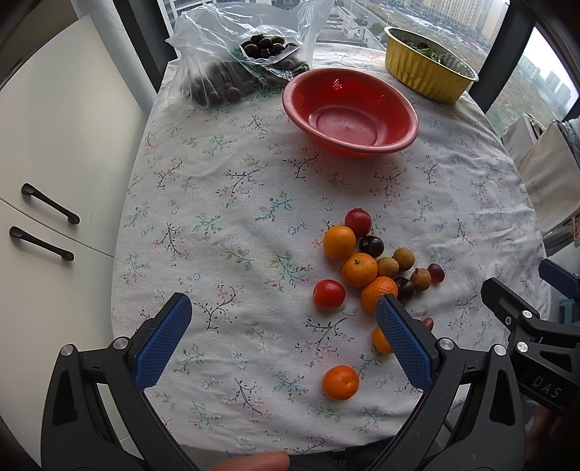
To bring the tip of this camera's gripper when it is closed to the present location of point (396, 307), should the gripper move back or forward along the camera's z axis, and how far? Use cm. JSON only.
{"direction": "back", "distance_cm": 3.7}

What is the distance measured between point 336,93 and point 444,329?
1.285 ft

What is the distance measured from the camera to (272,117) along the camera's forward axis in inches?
12.70

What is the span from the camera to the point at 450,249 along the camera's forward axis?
0.787 ft

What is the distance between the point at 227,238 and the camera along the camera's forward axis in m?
0.256

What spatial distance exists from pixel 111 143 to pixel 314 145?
0.410 m

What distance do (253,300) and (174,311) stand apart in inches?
5.84

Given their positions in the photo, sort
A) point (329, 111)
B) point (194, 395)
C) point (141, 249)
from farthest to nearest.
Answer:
point (329, 111) > point (141, 249) > point (194, 395)

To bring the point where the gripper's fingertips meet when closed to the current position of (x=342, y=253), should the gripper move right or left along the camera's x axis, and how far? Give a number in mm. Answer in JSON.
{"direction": "right", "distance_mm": 61}

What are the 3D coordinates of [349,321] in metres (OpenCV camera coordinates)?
(0.072, 0.096, 0.221)

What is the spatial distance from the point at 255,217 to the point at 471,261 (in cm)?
30.5

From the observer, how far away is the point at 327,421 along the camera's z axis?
0.604ft

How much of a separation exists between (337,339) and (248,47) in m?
0.518

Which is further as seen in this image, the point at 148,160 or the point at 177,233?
the point at 148,160

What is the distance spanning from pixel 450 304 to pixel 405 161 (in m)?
0.215

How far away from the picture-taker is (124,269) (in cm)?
24.5

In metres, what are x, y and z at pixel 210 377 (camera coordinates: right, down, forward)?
(-0.083, 0.165, 0.206)

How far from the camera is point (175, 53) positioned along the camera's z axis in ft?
1.418

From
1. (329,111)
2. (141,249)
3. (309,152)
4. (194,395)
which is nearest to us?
(194,395)

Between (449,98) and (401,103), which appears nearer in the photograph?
(401,103)

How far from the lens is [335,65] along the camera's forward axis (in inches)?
14.93

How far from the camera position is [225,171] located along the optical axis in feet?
0.948

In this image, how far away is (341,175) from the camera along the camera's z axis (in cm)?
28.4

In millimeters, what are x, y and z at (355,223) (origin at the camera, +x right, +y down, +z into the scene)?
(79, -10, 238)

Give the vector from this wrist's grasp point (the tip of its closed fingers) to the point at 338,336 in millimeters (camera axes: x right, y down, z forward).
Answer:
(59, 76, 85)

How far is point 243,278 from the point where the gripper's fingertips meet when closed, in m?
0.121

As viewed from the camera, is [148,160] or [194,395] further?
[148,160]
